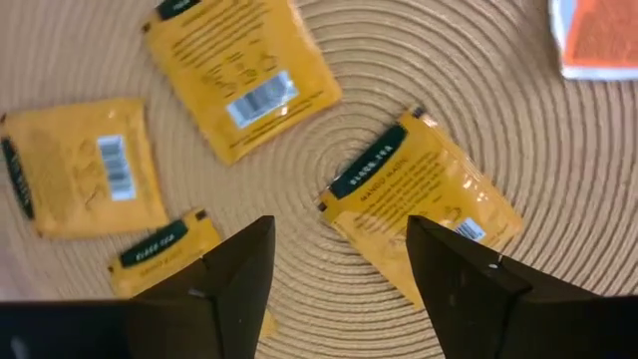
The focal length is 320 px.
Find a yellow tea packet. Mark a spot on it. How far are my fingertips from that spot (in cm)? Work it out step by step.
Where the fingertips would meet: pixel (348, 233), depth ~ 10.9 cm
Yellow tea packet: pixel (76, 146), depth ~ 15.2 cm
Ahead = object depth - fingertip depth = 15.2 - 10.9 = 4.3 cm
Right of the fingertips ~ -12.5 cm
Down from the fingertips ~ -3.4 cm
Straight-line distance = sqrt(ahead**2 + right**2 + down**2) = sqrt(4.3**2 + (-12.5)**2 + (-3.4)**2) = 13.6 cm
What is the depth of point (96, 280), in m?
0.172
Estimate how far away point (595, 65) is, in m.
0.127
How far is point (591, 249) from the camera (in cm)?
14.8
